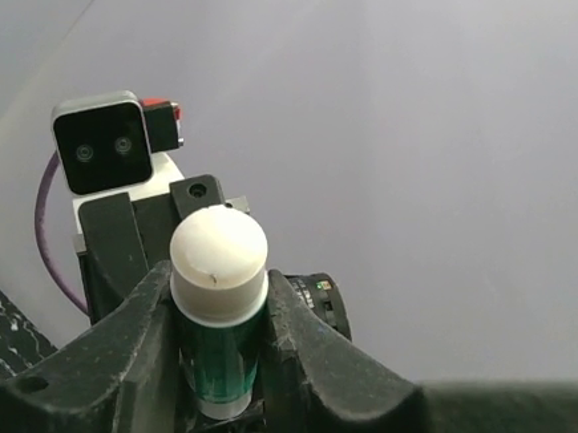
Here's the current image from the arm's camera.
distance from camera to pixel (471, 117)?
0.760 m

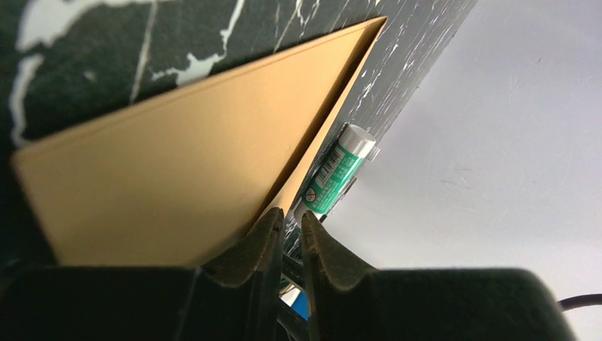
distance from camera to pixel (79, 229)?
0.042 m

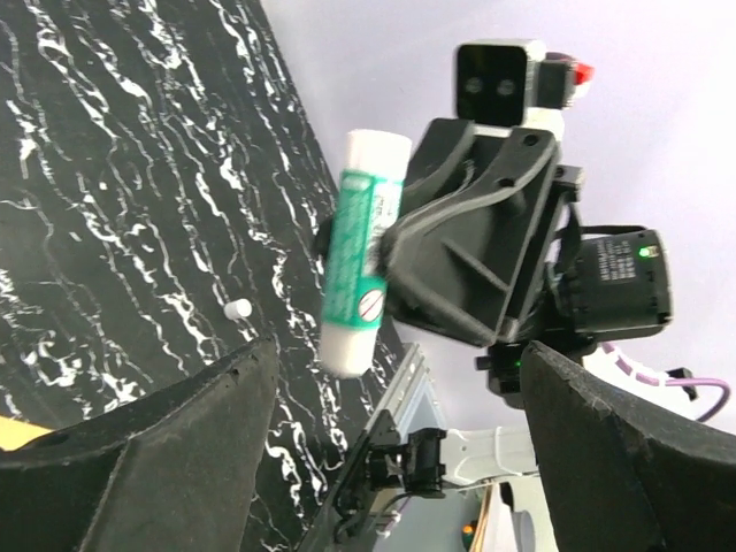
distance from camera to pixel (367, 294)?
0.155 m

